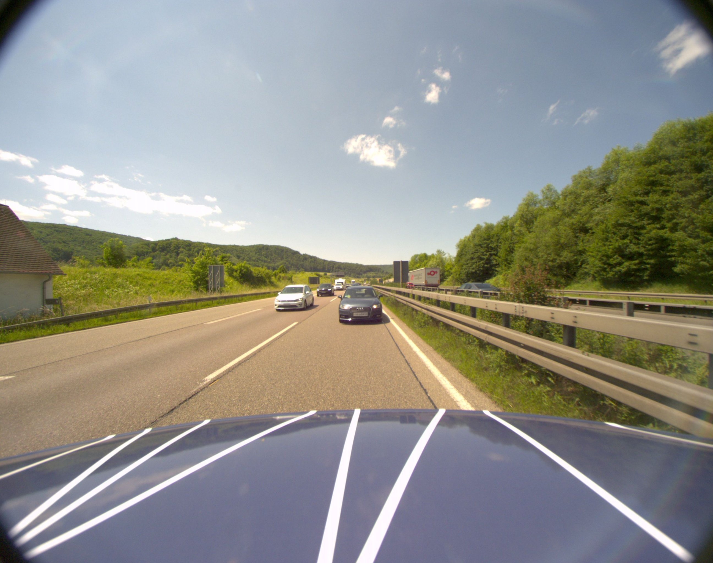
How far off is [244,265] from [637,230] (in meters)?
44.8

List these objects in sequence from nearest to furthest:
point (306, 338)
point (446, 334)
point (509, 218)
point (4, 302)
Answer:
point (446, 334), point (306, 338), point (4, 302), point (509, 218)

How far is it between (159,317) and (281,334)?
10.3m

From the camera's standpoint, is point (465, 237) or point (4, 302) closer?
point (4, 302)

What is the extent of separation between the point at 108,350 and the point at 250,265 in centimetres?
3570

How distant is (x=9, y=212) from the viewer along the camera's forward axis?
15242 mm

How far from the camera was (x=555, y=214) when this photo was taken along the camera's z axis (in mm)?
31430

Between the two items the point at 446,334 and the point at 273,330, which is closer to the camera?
the point at 446,334

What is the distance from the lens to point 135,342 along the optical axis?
26.3 feet

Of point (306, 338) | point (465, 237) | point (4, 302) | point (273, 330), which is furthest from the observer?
point (465, 237)

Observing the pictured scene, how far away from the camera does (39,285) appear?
14.3 meters

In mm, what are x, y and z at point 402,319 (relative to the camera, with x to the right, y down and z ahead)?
(1851, 1430, 10356)

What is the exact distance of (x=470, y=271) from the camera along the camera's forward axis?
49.8 m

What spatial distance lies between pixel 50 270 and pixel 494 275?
5437 cm

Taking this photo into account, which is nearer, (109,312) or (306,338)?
(306,338)

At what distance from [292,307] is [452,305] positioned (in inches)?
402

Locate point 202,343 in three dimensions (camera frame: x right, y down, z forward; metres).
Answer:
(-4.66, 1.77, 7.49)

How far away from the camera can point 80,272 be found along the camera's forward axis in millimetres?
23886

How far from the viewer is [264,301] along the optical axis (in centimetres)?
2501

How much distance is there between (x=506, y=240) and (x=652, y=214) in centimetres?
2513

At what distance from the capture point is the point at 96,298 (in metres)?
21.9

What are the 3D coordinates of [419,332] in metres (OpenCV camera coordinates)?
(1.84, 1.44, 7.43)

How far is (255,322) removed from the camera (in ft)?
37.2
